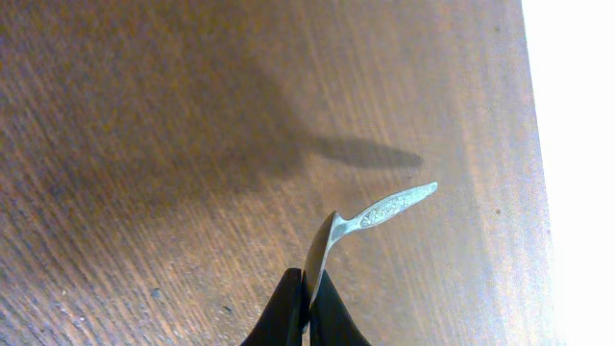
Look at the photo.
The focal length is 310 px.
1. What's the distance to the thin metal utensil at x=384, y=206 from the camera position? Tell me briefly.
Roughly 6.5 inches from the viewpoint.
2. For this image, determine the depth of the white wall at x=577, y=144. Tell me briefly.
Roughly 11.6 inches.
3. Need depth of the surface at x=509, y=295 from the camera. Tell me briefly.
11.1 inches or so.
4. what depth is the surface at x=59, y=149 at
Tell me briefly.
About 3.4 inches from the camera.
